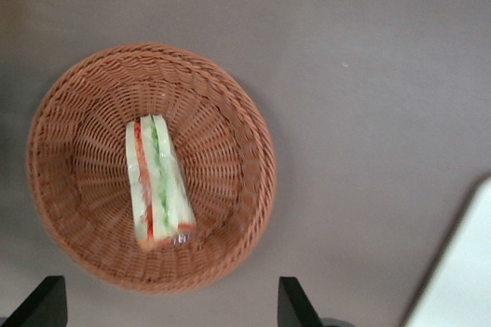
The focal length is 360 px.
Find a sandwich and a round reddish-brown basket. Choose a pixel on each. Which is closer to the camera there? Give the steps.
Sandwich: pixel (158, 183), depth ≈ 37.5 cm
Round reddish-brown basket: pixel (88, 105), depth ≈ 44.6 cm
Comparison: 37.5 < 44.6
Closer: sandwich
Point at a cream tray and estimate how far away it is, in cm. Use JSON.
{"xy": [460, 292], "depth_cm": 44.6}
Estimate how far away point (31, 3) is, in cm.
44.1
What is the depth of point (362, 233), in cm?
45.1
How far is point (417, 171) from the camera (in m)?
0.43
